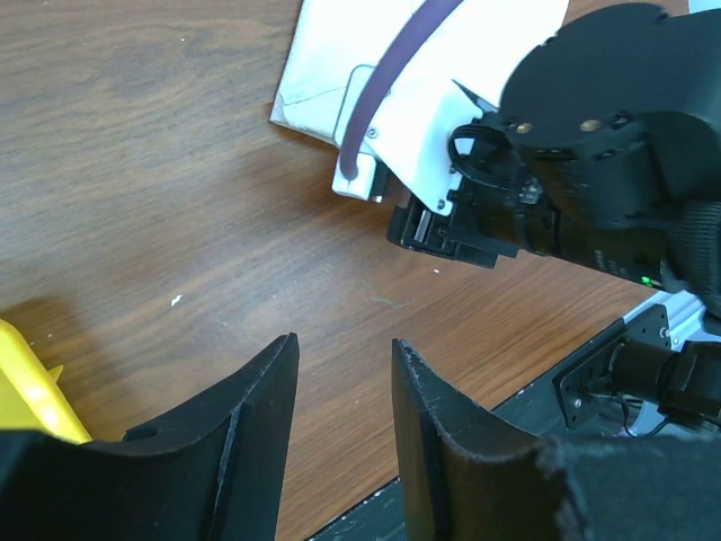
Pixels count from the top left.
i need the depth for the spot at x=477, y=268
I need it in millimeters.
approximately 412 millimeters
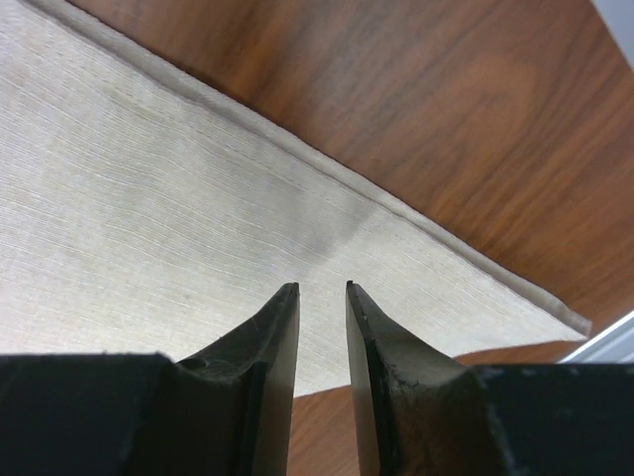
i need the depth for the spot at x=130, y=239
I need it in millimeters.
approximately 150 millimeters
